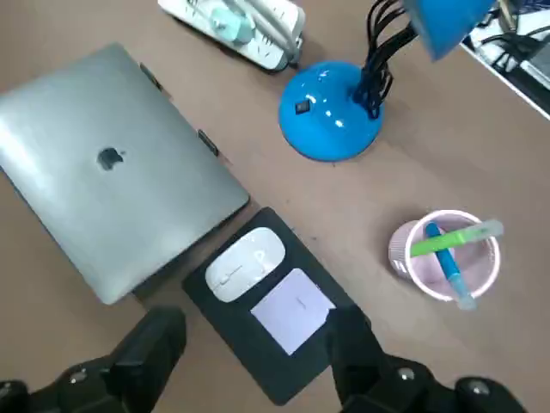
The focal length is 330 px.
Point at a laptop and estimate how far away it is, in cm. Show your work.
Position in the image: (120, 198)
Edges: (38, 216), (176, 108)
Size in pixels = √((176 - 38)² + (216 - 108)²) = 175 px
Actual size ≈ 21.6 cm
Distance = focal length × actual size / size in pixels = 330 × 21.6 / 175 = 40.7 cm
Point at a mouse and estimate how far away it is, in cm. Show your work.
Position in the image: (245, 261)
Edges: (210, 290), (279, 236)
Size in pixels = √((279 - 210)² + (290 - 236)²) = 88 px
Actual size ≈ 11.4 cm
Distance = focal length × actual size / size in pixels = 330 × 11.4 / 88 = 42.8 cm
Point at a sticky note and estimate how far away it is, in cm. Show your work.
Position in the image: (291, 308)
Edges: (270, 333), (317, 287)
Size in pixels = √((317 - 270)² + (333 - 287)²) = 66 px
Actual size ≈ 8.6 cm
Distance = focal length × actual size / size in pixels = 330 × 8.6 / 66 = 43.0 cm
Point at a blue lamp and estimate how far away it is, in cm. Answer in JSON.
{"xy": [332, 107], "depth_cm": 44.0}
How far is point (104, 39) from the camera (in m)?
0.511
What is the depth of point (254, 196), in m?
0.457
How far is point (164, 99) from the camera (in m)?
0.459
